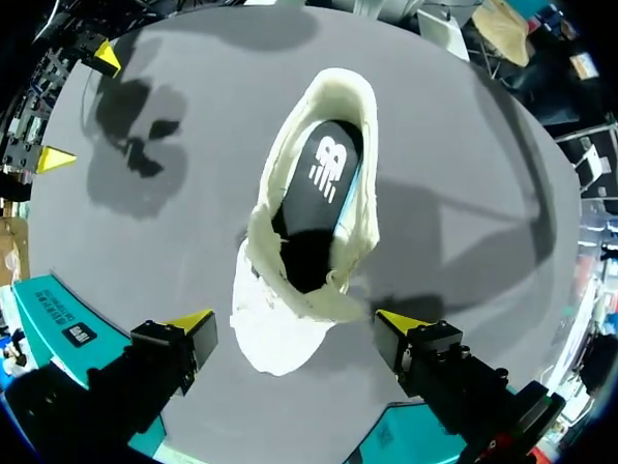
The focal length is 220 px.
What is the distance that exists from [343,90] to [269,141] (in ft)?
0.407

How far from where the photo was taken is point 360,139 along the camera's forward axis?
186 mm

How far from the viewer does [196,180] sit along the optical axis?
234 millimetres

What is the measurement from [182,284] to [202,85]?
270 mm

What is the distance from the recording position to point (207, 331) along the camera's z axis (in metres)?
0.088

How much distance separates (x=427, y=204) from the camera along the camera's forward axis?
0.788ft

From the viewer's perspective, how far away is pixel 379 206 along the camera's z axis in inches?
9.42

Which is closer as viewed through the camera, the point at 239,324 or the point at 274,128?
the point at 239,324

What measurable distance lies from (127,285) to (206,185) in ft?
0.655

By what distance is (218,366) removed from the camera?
243 millimetres

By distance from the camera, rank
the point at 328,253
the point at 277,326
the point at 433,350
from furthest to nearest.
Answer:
the point at 328,253, the point at 277,326, the point at 433,350

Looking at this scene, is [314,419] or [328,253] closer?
[328,253]

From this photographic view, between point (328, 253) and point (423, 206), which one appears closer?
point (328, 253)

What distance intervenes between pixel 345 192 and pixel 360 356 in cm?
20.7

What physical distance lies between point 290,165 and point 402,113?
0.559ft

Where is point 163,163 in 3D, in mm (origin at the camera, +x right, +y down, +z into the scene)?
(-191, -91, 232)

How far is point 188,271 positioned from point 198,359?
0.191 metres

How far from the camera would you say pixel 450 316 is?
0.811 feet

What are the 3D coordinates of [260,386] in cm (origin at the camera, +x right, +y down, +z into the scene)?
(-6.7, 21.6, 24.5)

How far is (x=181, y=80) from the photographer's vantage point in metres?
0.225

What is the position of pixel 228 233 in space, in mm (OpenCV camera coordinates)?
(-91, 2, 237)

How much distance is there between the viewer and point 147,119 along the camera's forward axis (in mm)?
227

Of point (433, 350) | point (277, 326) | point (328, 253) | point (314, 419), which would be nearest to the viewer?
point (433, 350)
